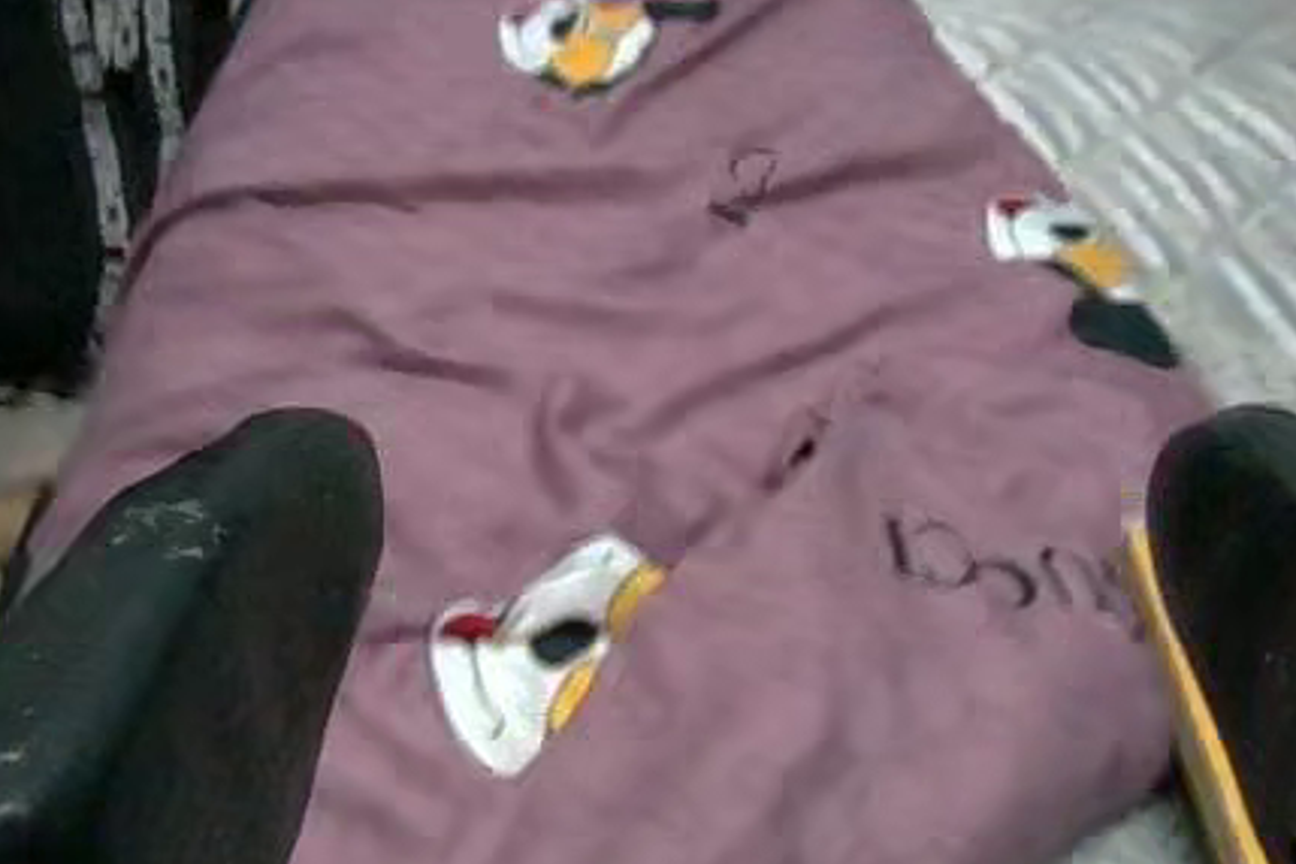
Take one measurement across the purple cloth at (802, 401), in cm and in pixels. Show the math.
Physical size: about 42.9 cm
Edges: (95, 401), (1200, 401)
Apparent size = 1200 - 95 = 1105 px
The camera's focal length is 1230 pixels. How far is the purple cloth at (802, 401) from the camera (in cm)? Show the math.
Distance = focal length * physical size / apparent size = 1230 * 42.9 / 1105 = 47.8 cm
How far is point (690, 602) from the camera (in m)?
0.318
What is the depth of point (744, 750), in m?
0.287
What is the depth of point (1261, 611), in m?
0.086
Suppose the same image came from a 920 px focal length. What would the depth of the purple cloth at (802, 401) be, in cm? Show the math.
Distance = focal length * physical size / apparent size = 920 * 42.9 / 1105 = 35.7 cm
